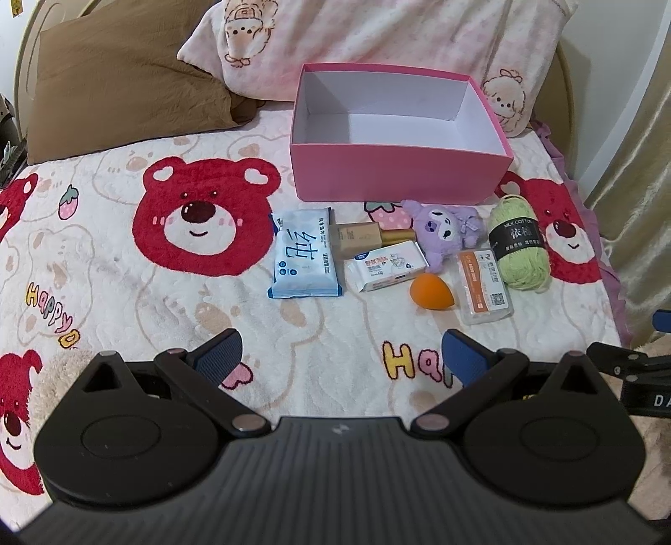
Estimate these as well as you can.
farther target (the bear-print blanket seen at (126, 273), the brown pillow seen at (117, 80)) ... brown pillow
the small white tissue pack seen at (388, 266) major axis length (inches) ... 3.1
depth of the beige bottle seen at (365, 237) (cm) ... 34.9
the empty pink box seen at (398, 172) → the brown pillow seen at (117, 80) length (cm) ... 53.6
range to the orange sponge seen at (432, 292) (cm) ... 31.8
